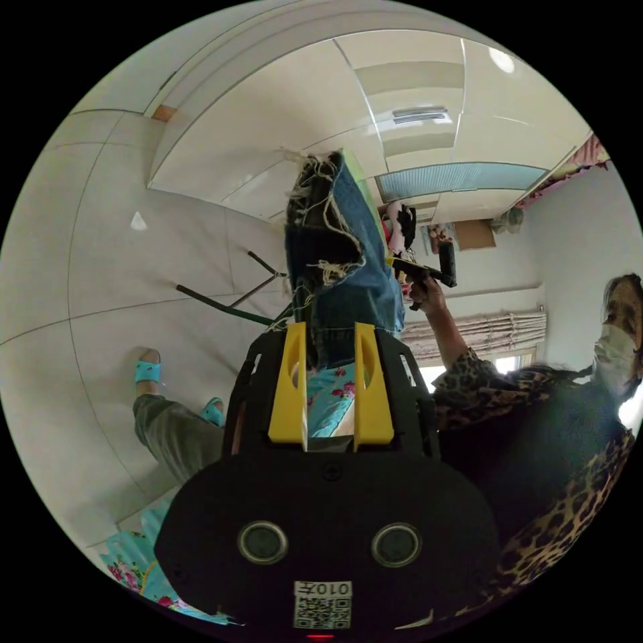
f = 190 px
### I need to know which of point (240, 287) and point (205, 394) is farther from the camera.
Point (240, 287), by depth.

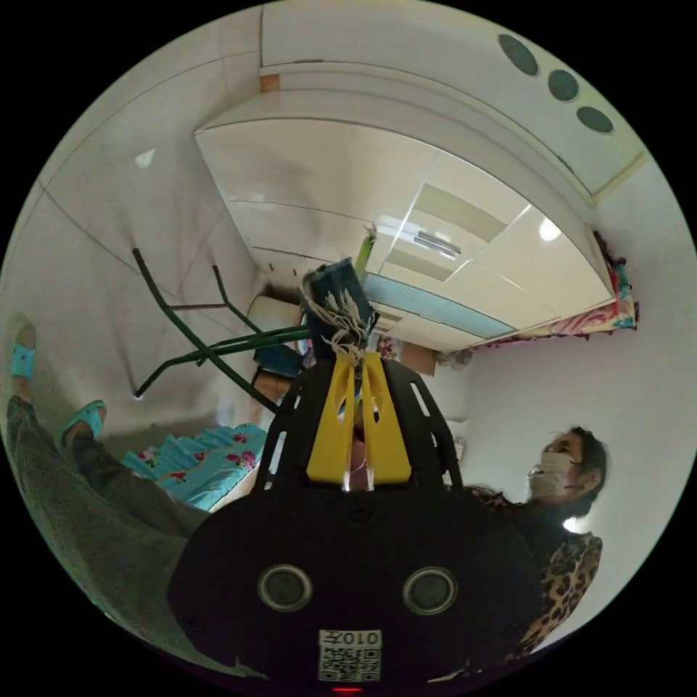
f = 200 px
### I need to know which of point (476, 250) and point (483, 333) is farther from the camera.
Point (483, 333), by depth.

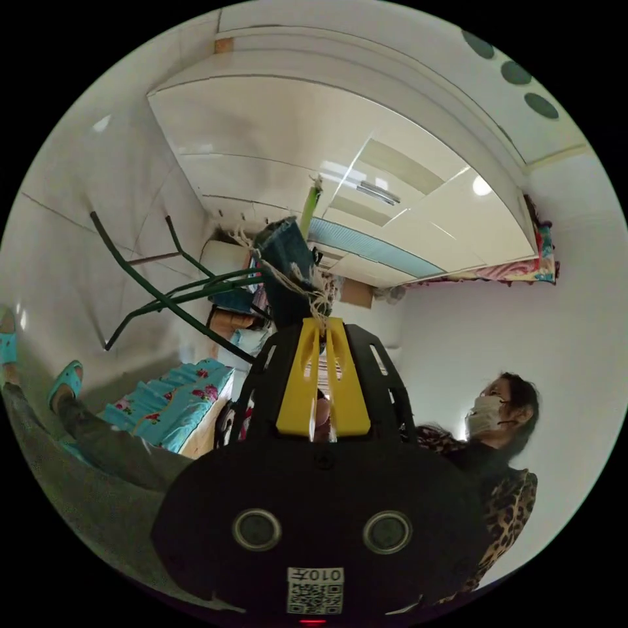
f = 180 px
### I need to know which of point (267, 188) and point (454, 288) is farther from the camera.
Point (454, 288), by depth.

